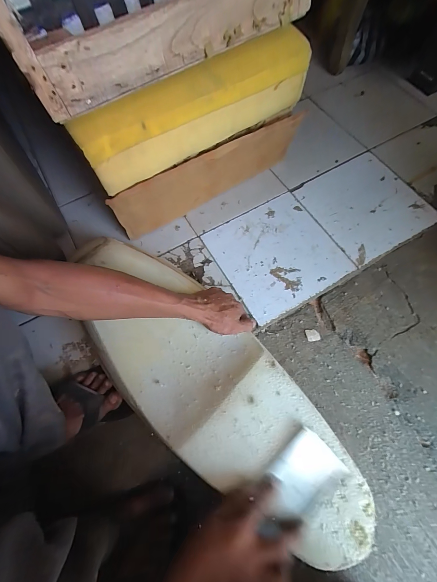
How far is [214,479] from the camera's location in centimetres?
40.8

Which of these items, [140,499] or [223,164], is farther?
[223,164]

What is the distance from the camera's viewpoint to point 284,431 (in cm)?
42.4

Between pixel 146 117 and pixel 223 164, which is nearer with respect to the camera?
pixel 146 117

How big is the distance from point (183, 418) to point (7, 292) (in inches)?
12.17

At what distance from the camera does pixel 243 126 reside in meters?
0.603

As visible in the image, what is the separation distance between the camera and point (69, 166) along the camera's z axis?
77.7cm

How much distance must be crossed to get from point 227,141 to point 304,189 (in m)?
0.276

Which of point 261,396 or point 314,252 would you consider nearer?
point 261,396

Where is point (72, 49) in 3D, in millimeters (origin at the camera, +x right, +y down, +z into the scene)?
(-200, -330, 365)

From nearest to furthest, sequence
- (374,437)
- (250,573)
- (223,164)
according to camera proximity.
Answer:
1. (250,573)
2. (374,437)
3. (223,164)

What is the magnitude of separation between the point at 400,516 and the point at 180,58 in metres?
0.858

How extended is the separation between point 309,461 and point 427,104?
1154mm

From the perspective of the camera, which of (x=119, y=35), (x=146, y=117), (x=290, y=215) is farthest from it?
(x=290, y=215)

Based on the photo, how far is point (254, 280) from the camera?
65.3 centimetres

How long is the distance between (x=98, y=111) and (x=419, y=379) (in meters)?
0.782

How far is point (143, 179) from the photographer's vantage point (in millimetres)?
551

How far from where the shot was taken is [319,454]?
1.345 ft

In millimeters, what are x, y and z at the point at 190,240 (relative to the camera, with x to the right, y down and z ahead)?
(-73, -131, 697)

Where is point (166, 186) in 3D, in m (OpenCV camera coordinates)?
(-0.112, -0.227, 0.580)

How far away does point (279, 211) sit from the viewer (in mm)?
724

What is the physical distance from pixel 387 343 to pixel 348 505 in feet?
1.109

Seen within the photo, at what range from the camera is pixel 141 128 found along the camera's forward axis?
469 millimetres
